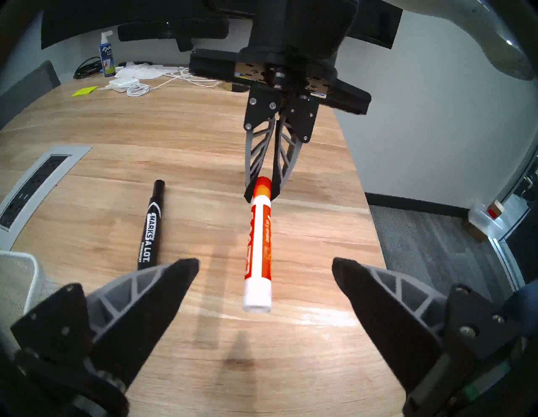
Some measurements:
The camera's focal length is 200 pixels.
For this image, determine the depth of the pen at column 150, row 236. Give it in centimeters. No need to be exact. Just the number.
21

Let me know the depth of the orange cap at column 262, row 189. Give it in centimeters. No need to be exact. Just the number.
18

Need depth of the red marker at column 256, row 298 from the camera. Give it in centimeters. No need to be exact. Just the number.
12

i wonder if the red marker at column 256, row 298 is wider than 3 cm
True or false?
false

